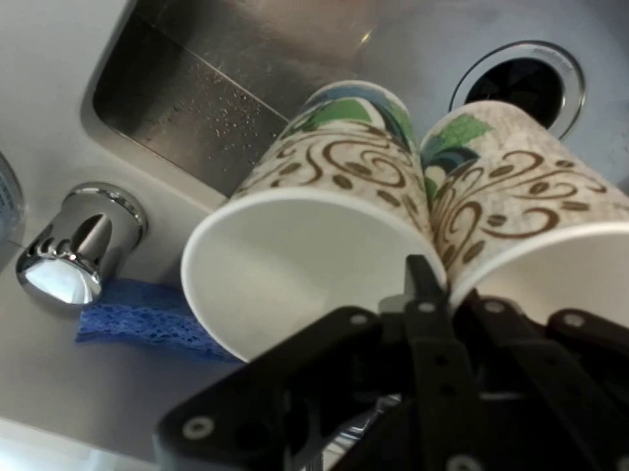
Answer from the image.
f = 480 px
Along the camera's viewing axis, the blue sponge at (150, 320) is 27.0 cm out.
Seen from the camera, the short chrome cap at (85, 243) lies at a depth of 25.1 cm.
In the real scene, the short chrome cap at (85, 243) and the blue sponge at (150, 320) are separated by 5.4 cm, point to point.
